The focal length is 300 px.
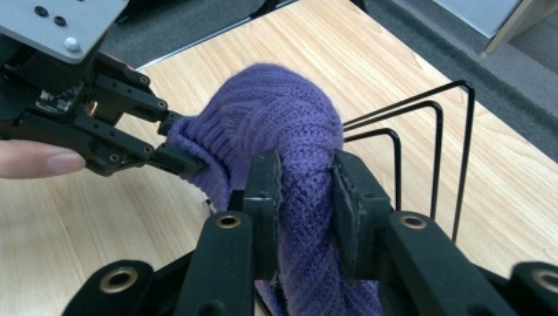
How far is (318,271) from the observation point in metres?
0.09

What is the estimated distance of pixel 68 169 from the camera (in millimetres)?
172

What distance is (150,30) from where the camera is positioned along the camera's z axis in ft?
4.39

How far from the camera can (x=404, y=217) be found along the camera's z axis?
2.75 inches

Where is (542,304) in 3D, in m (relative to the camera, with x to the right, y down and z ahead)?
(0.045, 0.025, 0.051)

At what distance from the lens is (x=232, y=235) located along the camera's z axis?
6.4 centimetres

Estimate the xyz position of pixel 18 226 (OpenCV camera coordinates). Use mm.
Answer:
(-266, 70, 303)

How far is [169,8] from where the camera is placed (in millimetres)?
1409

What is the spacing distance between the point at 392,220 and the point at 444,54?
1408 mm

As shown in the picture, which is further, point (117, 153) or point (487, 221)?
point (487, 221)

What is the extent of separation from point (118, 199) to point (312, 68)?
0.29 m

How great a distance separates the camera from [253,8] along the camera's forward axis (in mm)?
1409

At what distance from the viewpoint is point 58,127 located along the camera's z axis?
6.42 inches

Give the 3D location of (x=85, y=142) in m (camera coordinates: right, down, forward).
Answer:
(-0.110, -0.009, 0.169)

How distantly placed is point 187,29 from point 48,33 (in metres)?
1.36

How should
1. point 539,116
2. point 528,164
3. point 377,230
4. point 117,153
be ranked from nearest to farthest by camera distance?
point 377,230 → point 117,153 → point 528,164 → point 539,116

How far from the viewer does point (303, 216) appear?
0.294ft

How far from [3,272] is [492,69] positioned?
1.51 m

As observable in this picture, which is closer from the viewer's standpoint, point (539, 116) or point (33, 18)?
point (33, 18)

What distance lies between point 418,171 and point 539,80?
1.23 meters

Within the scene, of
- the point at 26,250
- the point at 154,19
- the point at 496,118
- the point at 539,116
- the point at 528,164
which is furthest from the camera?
the point at 154,19

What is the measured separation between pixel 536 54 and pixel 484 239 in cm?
136.2

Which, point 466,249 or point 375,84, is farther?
point 375,84
